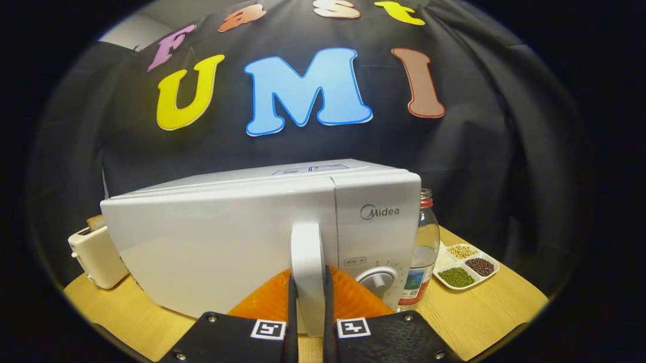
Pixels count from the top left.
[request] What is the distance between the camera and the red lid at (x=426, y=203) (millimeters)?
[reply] About 189 millimeters.
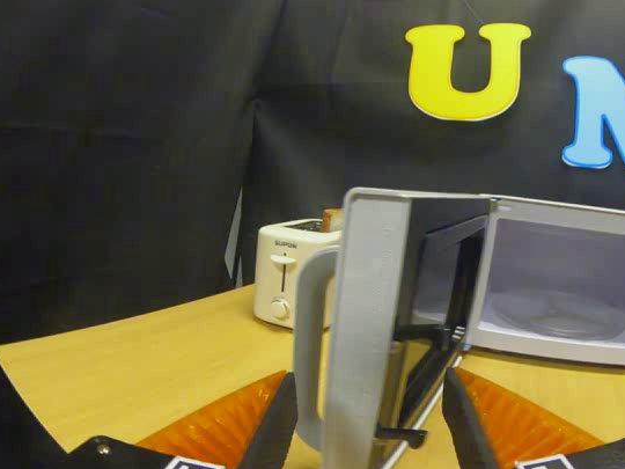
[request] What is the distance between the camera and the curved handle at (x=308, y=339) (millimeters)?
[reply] About 201 millimeters.
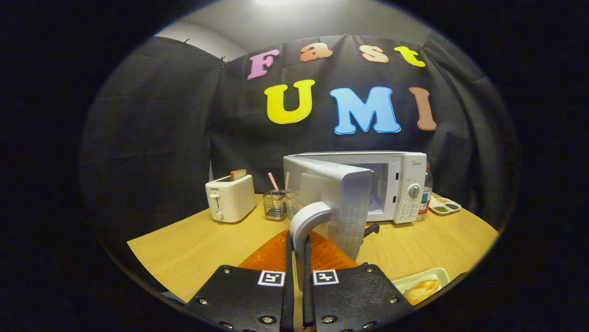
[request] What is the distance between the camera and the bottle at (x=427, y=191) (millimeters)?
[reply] About 328 millimeters.
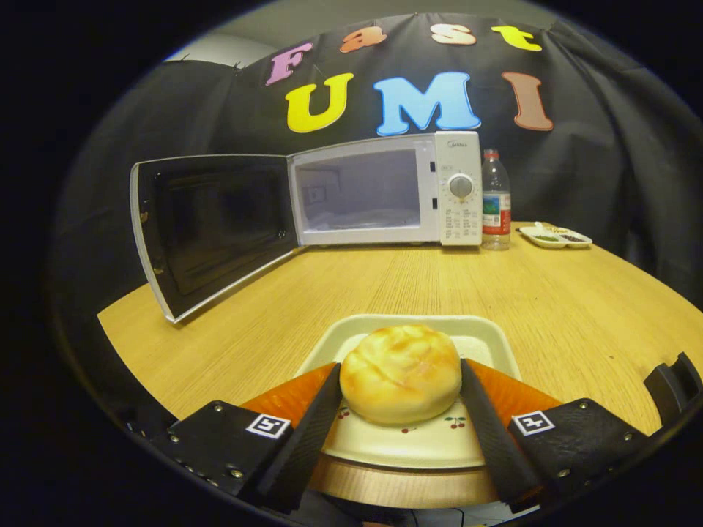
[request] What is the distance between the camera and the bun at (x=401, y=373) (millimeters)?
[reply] About 106 millimeters.
